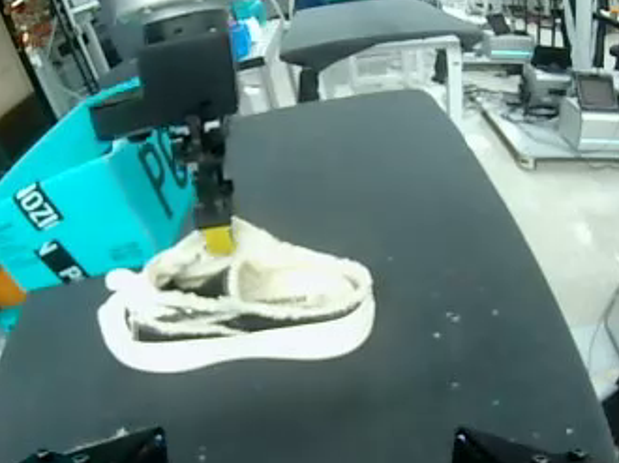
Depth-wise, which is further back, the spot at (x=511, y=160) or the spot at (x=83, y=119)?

The spot at (x=511, y=160)

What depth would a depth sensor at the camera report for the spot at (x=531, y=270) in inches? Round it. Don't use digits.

Thirteen inches

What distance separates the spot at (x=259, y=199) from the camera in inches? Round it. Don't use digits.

Twenty-one inches

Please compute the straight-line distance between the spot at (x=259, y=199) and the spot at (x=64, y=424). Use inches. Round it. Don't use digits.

Fourteen inches

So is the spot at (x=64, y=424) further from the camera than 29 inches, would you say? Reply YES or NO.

NO

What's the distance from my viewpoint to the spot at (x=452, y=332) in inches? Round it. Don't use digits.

Twelve inches

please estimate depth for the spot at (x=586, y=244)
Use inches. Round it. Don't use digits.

Fifty inches

